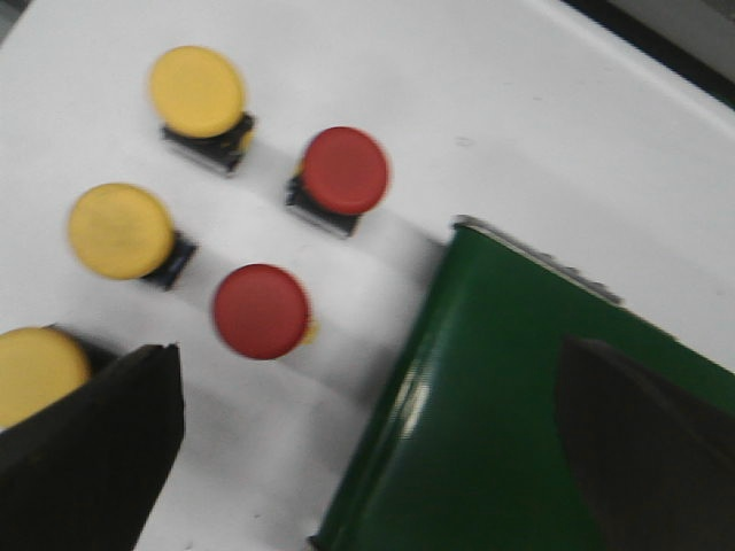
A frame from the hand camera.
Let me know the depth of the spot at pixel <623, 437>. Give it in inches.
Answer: 3.3
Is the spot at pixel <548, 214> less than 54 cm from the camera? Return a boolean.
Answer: True
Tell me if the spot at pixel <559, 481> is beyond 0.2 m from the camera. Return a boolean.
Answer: True
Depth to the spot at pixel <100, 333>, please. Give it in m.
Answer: 0.274
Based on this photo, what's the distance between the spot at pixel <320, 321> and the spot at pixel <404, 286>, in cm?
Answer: 5.0
